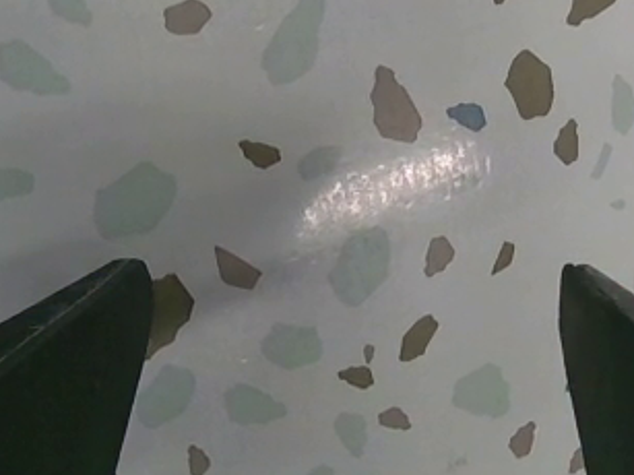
<question>Which is further into the scene, the spot at (15, 343) or the spot at (127, 89)? Return JSON.</question>
<answer>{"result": "spot at (127, 89)"}</answer>
<question>What distance is the spot at (306, 133) from the camera at, in millimeters? Return JSON.</question>
<answer>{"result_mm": 193}</answer>
<question>how far away is the spot at (263, 188) from the camera in this shot
Measure in millimeters. Return JSON.</question>
<answer>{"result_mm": 193}</answer>
<question>I'd like the distance from the camera to the spot at (314, 182). Measure in millimeters. Return JSON.</question>
<answer>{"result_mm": 197}</answer>
<question>Check: the spot at (269, 32) nearer than 90 mm to camera? Return JSON.</question>
<answer>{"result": false}</answer>
<question>From the camera, how far is the spot at (370, 469), in millimeters? Return JSON.</question>
<answer>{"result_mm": 223}</answer>
<question>Measure the spot at (127, 89) to the spot at (370, 469), straight line. Measure in millimeters. Return JSON.</question>
<answer>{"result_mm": 119}</answer>
